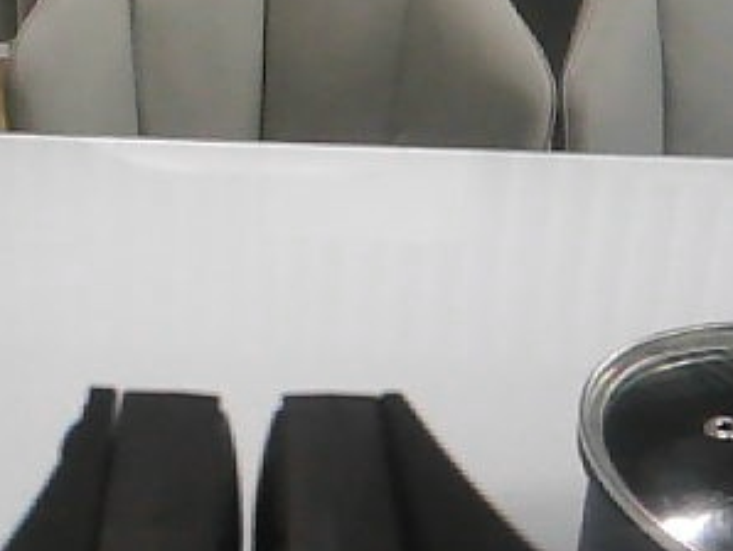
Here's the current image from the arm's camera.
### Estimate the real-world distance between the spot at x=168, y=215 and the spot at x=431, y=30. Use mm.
approx 462 millimetres

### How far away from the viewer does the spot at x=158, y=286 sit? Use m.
Roughly 0.637 metres from the viewpoint.

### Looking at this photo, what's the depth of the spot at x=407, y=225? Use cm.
Looks like 74.6 centimetres.

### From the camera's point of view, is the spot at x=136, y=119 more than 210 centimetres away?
nope

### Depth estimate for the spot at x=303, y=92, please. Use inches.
Estimated at 45.6 inches.

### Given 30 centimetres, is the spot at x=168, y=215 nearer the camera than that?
nope

